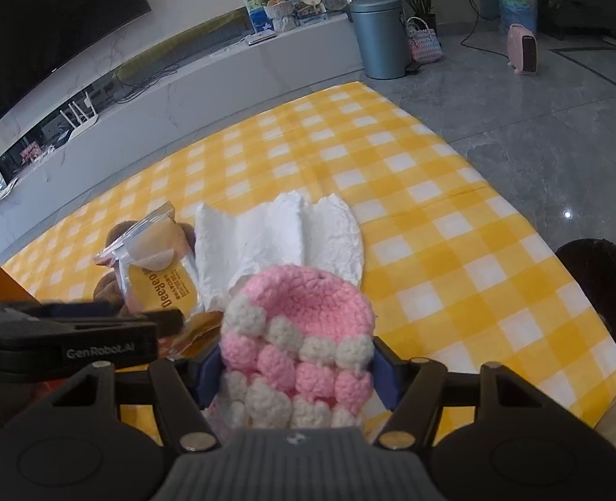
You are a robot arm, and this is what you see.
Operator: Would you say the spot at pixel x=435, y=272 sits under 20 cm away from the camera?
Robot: No
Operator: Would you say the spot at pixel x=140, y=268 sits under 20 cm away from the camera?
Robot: No
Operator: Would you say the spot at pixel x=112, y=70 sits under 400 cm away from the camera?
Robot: Yes
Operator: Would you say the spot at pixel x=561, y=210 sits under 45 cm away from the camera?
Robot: No
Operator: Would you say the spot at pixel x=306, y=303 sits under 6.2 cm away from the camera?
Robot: No
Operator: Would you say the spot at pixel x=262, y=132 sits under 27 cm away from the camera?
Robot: No
